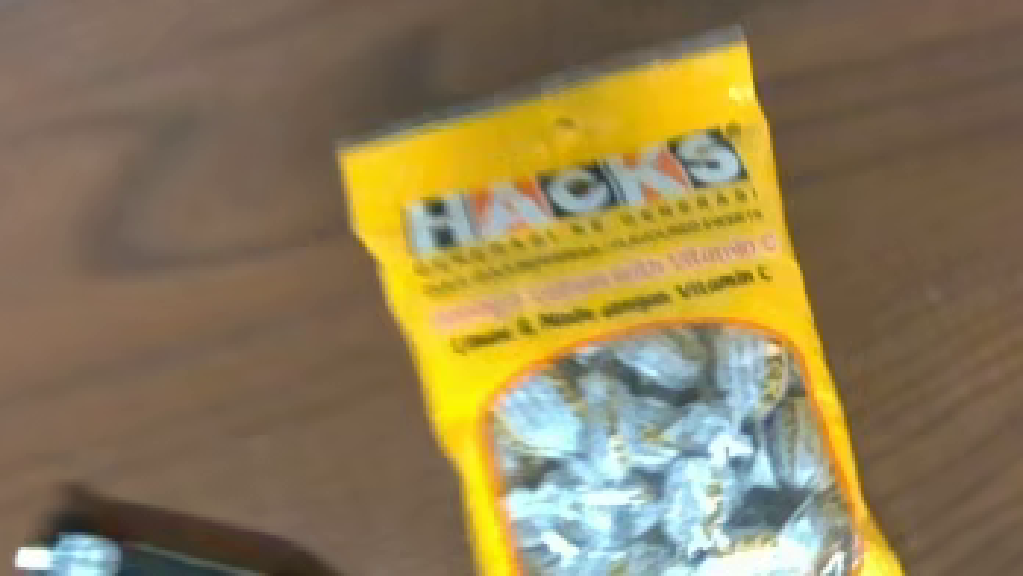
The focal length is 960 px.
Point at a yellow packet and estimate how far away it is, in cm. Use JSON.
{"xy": [568, 224], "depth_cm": 24.3}
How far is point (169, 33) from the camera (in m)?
0.283
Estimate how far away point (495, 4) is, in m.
0.277
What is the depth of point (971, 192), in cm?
25.7
